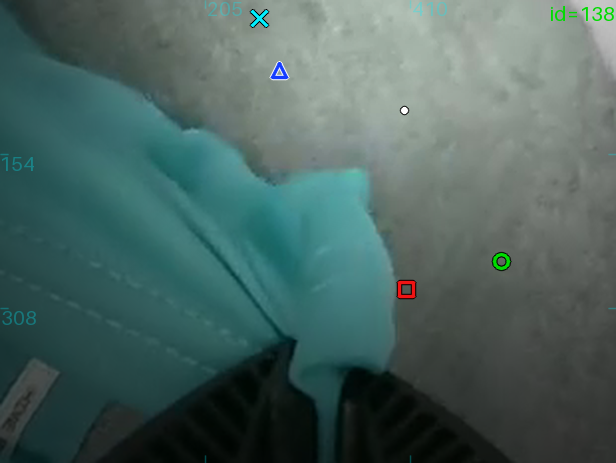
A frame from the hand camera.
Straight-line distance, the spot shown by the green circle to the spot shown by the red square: 0.045 meters.
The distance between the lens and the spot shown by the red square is 0.315 meters.
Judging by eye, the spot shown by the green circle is 0.335 meters from the camera.
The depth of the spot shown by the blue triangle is 0.291 meters.
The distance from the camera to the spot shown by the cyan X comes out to 0.287 meters.
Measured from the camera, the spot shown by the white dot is 0.313 meters away.
